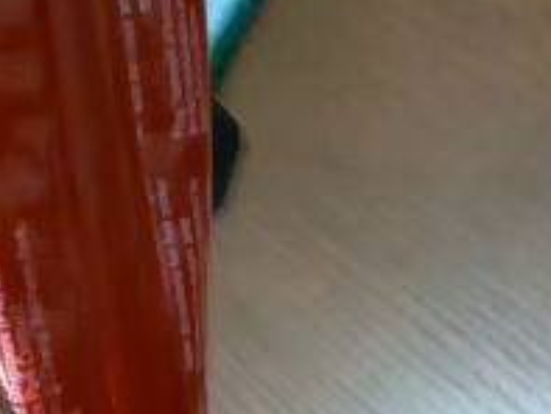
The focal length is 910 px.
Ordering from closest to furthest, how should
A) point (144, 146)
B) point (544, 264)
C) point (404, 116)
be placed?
1. point (144, 146)
2. point (544, 264)
3. point (404, 116)

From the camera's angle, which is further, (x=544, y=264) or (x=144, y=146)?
(x=544, y=264)

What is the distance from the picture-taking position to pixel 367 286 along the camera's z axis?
26.2cm

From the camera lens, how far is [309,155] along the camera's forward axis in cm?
27.7

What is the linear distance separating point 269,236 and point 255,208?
1.1cm

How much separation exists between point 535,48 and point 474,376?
0.274 feet

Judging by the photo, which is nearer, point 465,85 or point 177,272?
point 177,272

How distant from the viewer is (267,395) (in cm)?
28.0

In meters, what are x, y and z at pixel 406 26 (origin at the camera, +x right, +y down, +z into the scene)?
(0.035, -0.049, 0.261)

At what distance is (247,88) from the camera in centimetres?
29.2

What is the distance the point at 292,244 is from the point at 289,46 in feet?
0.20

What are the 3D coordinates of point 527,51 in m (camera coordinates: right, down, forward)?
(0.061, -0.038, 0.240)

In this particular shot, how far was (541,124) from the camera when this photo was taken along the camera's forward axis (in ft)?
0.78

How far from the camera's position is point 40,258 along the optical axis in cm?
6.8

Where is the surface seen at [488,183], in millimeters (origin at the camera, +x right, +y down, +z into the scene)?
(53, -6, 244)

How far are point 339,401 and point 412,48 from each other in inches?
3.96

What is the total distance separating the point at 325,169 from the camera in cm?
27.3

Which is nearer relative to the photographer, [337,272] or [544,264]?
[544,264]

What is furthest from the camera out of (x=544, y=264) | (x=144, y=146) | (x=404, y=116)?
(x=404, y=116)

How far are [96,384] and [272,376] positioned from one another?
20.9 centimetres

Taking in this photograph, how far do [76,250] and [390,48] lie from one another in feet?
0.67

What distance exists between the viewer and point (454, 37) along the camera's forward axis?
0.25 meters

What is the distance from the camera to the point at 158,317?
0.07 m
